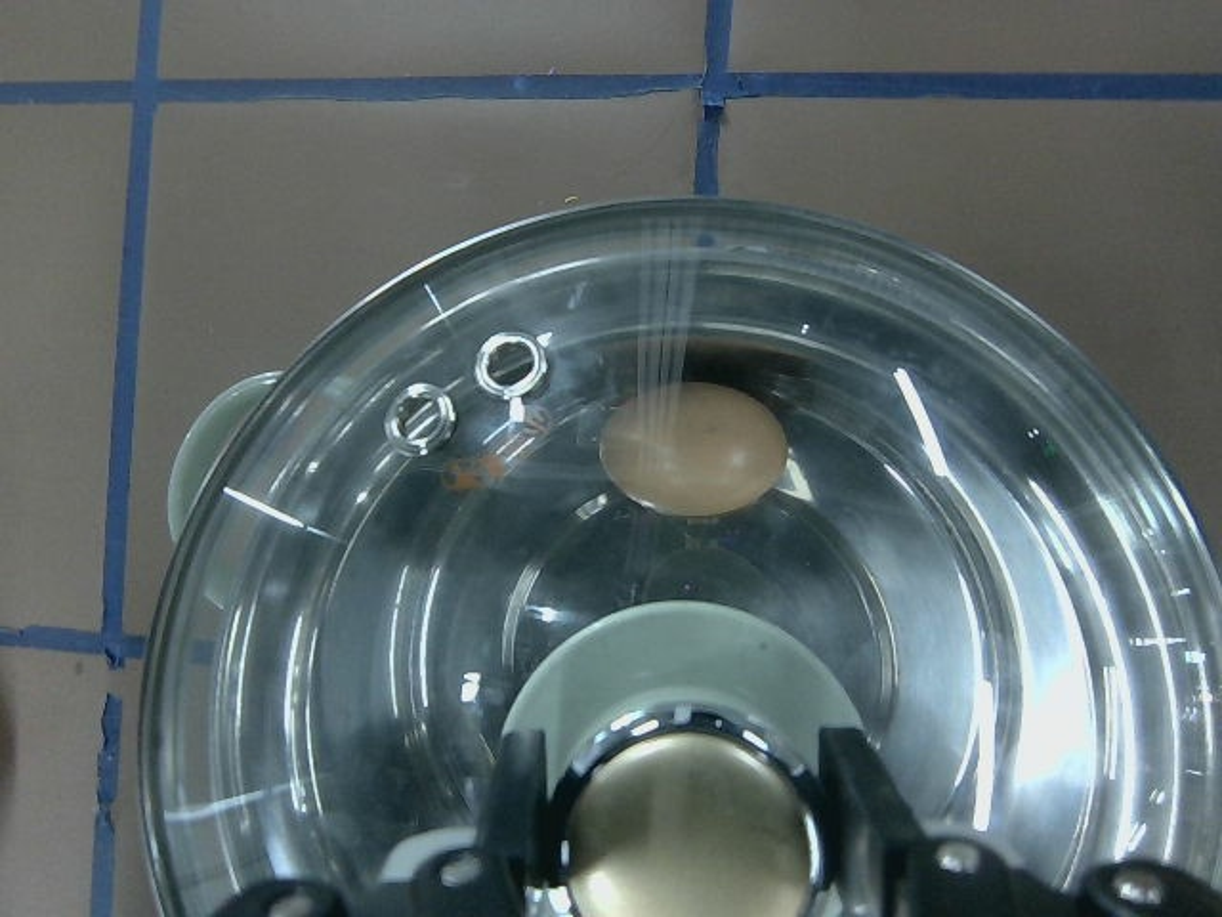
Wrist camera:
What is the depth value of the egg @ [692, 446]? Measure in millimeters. About 280 mm
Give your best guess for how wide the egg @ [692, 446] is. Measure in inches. About 2.4 in
